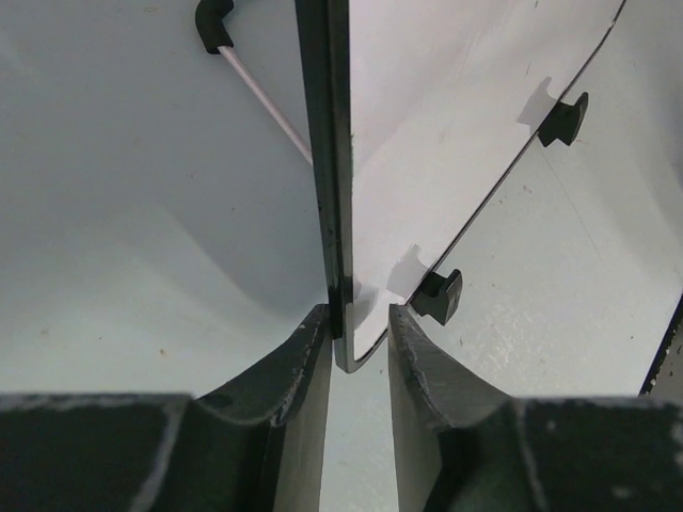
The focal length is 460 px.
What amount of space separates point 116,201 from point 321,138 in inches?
4.62

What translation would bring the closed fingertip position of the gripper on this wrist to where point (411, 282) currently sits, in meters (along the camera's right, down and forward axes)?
(0.023, -0.008, 0.043)

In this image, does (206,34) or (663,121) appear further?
(663,121)

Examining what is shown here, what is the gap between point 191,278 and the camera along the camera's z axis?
18.3cm

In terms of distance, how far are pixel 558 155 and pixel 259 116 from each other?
20.9 cm

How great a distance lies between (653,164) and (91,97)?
401mm

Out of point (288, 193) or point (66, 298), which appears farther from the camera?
point (288, 193)

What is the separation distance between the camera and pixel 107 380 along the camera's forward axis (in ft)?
0.55

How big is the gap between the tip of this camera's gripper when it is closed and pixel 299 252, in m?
0.07

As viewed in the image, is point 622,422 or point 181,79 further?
point 181,79

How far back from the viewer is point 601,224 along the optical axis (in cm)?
32.2

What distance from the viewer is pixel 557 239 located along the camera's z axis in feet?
0.97

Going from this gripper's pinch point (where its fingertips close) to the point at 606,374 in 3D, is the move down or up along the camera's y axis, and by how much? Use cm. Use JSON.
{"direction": "down", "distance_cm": 6.4}

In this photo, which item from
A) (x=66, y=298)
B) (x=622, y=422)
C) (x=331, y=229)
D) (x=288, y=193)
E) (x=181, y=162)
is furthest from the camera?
(x=288, y=193)

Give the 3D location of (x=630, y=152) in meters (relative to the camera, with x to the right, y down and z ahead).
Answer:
(0.229, -0.082, 0.349)

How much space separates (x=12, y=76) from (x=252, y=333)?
0.12 metres

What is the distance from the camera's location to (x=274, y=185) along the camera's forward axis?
20.3 centimetres

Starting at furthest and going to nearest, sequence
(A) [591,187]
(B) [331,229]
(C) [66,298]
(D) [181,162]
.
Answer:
(A) [591,187] → (D) [181,162] → (C) [66,298] → (B) [331,229]

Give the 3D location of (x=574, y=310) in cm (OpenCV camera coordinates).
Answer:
(15.6, 3.7, 29.8)

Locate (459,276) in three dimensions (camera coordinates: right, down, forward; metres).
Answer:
(0.056, 0.010, 0.214)

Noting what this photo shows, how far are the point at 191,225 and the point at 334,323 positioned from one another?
0.08 m

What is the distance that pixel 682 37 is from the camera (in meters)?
0.41

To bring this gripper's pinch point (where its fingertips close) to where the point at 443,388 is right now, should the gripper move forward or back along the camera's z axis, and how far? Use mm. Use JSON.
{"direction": "back", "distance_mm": 70}

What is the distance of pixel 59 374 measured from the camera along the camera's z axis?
0.16 meters

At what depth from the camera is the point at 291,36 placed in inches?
8.35

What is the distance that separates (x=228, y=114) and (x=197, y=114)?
0.042ft

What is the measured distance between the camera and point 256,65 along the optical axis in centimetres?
20.3
